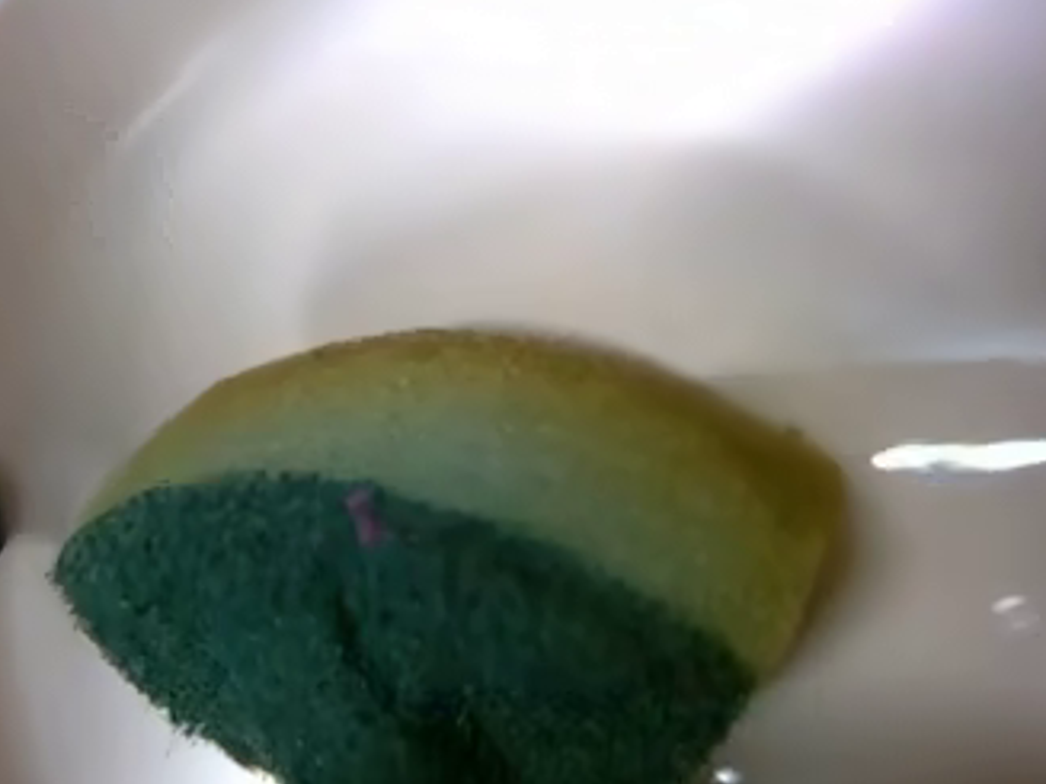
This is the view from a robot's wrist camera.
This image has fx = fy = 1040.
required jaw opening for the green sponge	0.047 m
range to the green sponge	0.071 m
